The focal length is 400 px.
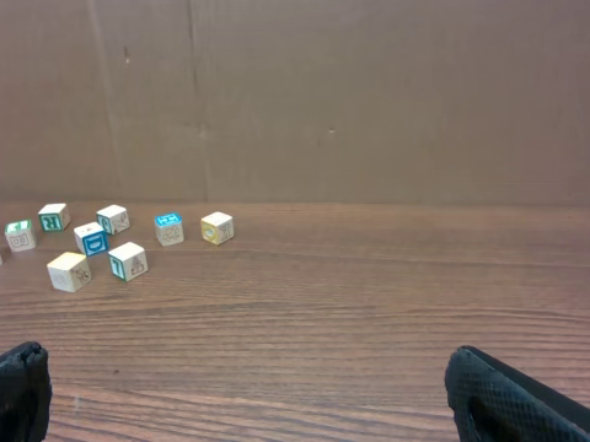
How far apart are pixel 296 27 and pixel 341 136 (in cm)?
16.3

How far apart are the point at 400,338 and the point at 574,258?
278 mm

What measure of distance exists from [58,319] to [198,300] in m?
0.137

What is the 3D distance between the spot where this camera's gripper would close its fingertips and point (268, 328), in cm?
28.5

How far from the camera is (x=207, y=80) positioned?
565 millimetres

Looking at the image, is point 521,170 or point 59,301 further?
point 521,170

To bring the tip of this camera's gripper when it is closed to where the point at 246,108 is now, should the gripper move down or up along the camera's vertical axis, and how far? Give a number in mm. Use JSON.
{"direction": "up", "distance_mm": 200}

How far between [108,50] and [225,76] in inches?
6.82

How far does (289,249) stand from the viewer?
0.503m

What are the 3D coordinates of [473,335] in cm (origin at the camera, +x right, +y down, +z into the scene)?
(15.9, 10.3, 37.3)

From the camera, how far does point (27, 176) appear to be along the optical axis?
64.1 cm

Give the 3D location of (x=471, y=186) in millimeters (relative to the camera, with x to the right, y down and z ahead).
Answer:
(264, -53, 628)

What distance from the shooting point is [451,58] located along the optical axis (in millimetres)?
547

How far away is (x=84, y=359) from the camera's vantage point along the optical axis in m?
0.325

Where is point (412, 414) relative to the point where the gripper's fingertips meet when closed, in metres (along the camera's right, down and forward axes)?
(0.093, 0.105, 0.201)

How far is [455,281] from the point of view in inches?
17.77

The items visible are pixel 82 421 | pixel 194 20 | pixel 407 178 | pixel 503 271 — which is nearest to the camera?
pixel 82 421

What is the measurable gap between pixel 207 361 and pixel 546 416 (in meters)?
0.298

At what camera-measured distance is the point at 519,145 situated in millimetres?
598

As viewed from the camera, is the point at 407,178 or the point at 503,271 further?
the point at 407,178

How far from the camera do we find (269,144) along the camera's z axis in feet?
1.988

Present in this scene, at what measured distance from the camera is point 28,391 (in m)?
0.080

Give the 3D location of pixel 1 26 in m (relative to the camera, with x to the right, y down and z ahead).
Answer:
(-0.425, -0.284, 0.535)

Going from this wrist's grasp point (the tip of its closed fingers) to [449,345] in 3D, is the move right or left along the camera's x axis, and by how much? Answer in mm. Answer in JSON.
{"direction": "right", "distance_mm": 142}

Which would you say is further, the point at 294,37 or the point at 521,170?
the point at 521,170

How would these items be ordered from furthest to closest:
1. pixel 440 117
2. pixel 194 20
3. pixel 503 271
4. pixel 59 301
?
pixel 440 117, pixel 194 20, pixel 503 271, pixel 59 301

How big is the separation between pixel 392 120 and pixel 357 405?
16.20 inches
